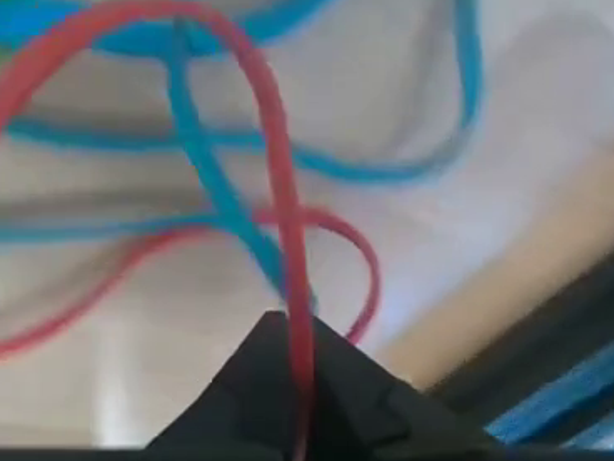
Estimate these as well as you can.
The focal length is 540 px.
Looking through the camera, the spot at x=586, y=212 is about 13 cm away.
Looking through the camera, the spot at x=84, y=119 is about 7 cm away.
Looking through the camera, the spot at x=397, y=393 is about 7 cm away.
